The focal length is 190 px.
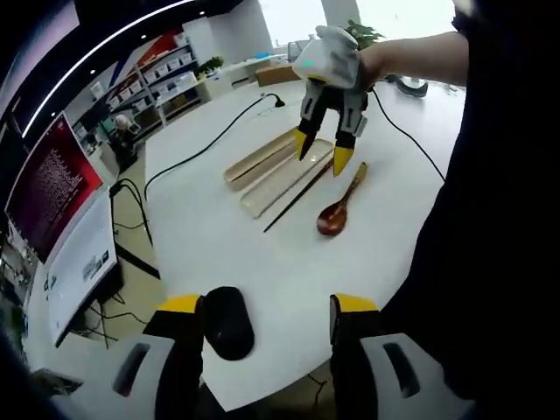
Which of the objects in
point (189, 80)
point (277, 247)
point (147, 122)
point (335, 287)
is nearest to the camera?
point (335, 287)

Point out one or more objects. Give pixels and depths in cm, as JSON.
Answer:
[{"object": "black oval computer mouse", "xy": [227, 322], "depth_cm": 18.7}]

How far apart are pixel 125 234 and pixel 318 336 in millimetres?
2220

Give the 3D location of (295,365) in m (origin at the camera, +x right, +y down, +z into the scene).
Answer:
(0.024, 0.182, 0.161)

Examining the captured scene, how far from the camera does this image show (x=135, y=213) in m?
1.750

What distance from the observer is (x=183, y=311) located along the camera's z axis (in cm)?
7.8

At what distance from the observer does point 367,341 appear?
54 mm

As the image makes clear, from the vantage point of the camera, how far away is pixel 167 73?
9.896 ft

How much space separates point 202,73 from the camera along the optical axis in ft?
8.014

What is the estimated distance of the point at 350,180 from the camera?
315mm

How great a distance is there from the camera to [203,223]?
32.8cm

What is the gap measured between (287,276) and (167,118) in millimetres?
4830

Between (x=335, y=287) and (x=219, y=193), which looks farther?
(x=219, y=193)

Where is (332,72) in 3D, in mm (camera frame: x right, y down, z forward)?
(60, -145, 147)

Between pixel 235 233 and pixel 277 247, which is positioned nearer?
pixel 277 247

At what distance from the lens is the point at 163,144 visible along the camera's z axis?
0.676 m

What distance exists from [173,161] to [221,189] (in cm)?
29.3
